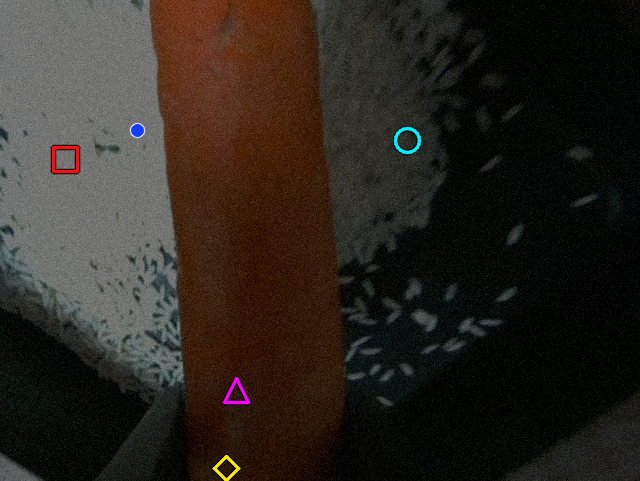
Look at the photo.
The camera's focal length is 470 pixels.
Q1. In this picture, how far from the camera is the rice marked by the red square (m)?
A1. The distance from the camera to the rice marked by the red square is 0.137m.

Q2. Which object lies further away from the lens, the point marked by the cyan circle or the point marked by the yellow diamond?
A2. Between the point marked by the cyan circle and the point marked by the yellow diamond, the object deeper in the scene is the point marked by the cyan circle.

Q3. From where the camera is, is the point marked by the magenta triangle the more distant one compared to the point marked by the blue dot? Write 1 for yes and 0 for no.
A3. 0

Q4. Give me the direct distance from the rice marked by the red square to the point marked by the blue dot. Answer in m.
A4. The rice marked by the red square and the point marked by the blue dot are 0.025m apart.

